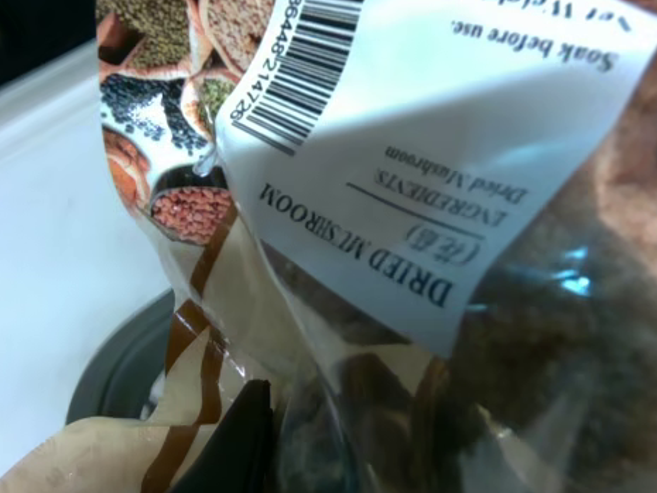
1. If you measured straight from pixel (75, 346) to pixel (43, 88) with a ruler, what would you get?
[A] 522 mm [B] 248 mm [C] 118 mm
[B] 248 mm
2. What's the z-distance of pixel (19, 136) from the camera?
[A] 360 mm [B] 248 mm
[A] 360 mm
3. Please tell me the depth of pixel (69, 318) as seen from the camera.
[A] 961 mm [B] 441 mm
[B] 441 mm
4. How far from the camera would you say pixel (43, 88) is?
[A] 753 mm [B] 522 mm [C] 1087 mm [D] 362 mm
[D] 362 mm
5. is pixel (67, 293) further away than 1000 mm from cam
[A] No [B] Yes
[A] No
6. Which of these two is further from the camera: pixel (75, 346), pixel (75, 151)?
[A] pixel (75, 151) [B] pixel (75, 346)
[B] pixel (75, 346)
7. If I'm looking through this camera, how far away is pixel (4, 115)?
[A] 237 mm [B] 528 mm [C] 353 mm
[C] 353 mm
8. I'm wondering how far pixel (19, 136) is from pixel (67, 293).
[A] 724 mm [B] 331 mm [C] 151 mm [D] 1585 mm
[C] 151 mm
